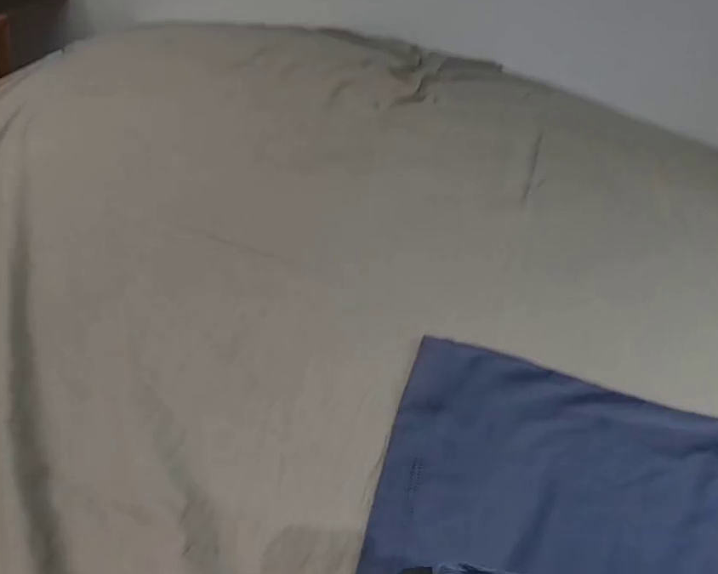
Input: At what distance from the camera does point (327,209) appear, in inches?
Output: The camera is 16.9 in from point (327,209).
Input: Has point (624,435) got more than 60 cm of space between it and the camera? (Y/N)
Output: N
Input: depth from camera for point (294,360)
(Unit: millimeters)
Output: The depth is 291 mm.
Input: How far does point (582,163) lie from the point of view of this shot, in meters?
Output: Around 0.614 m.
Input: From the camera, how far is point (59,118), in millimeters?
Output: Somewhere near 584 mm.
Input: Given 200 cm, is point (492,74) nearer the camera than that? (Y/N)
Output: Y
